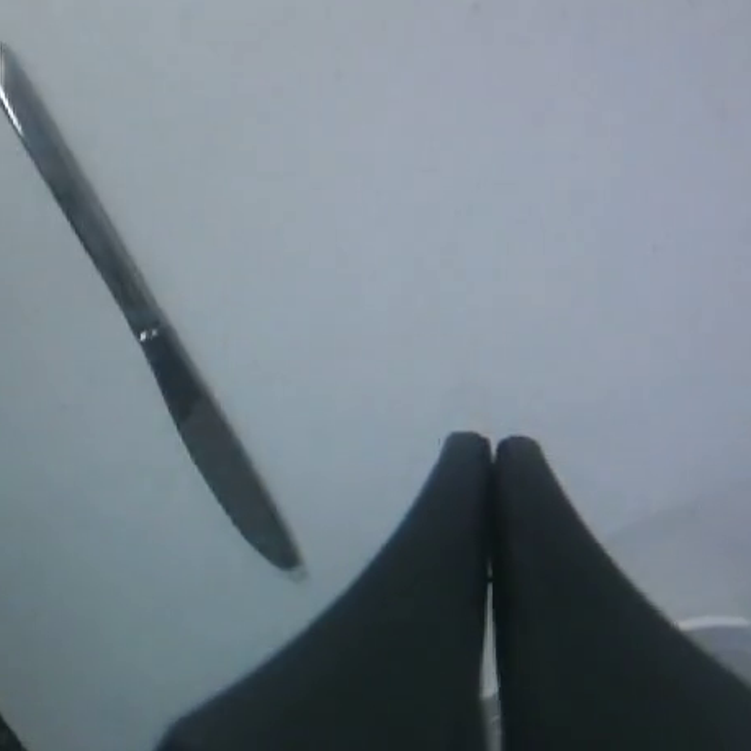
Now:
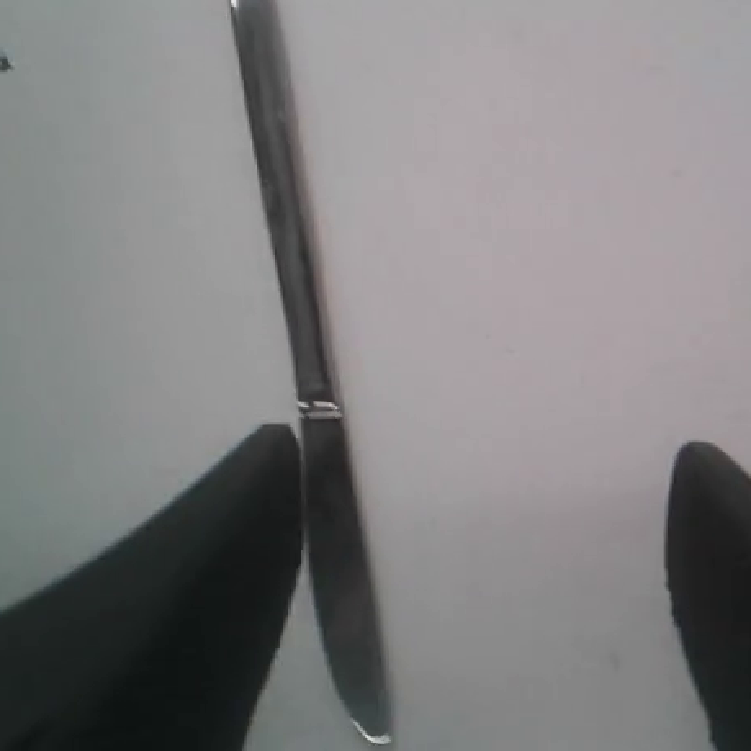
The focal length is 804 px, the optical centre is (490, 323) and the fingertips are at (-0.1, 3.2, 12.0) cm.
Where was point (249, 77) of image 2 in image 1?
[19, 119]
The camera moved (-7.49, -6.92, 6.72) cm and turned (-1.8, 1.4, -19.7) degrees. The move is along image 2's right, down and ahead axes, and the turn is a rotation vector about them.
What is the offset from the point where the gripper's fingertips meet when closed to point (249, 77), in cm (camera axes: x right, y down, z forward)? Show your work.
In image 1: (19, 119)
Lens distortion: small
Corrected for the turn = (19, 119) rotated by (1.8, -1.4, 19.7) degrees = (91, -65)
Parallax in x = 91 - 249 = -158 px
Pixels from centre = 91 - 490 = -399 px
Depth = (focal length * move right - pixels from centre * move ahead) / parallax = (804 * (-7.49) - (-399) * 6.72) / (-158) = (-6021.96 - (-2681.28)) / (-158) = -3340.68 / (-158) = 21.1 cm
Right of the camera = (x - centre x) * depth / focal length = (249 - 490) * 21.1 / 804 = -6.3 cm
Down from the camera = (y - centre y) * depth / focal length = (77 - 323) * 21.1 / 804 = -6.5 cm
From the fingertips = (right, down, depth) - fingertips = (-6.3, -6.5, 21.1) - (-0.1, 3.2, 12.0) = (-6.2, -9.7, 9.1) cm
Between the fingers? no
